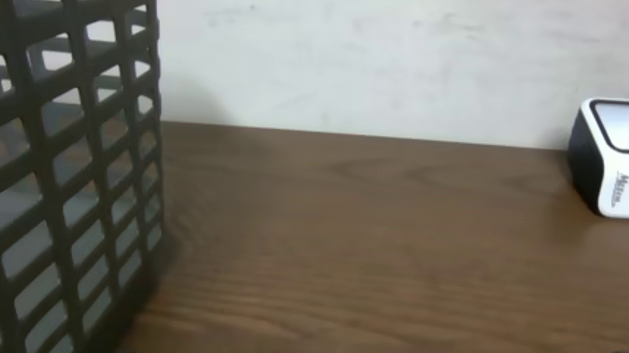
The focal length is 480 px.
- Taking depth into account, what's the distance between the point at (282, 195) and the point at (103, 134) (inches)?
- 9.3 in
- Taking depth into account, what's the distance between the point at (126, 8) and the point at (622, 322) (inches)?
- 15.1 in
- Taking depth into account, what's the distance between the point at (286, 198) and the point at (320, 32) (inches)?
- 8.2 in
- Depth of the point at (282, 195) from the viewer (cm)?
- 48.9 cm
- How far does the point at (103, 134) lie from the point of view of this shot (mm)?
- 272 mm
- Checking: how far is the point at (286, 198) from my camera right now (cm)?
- 48.3 cm
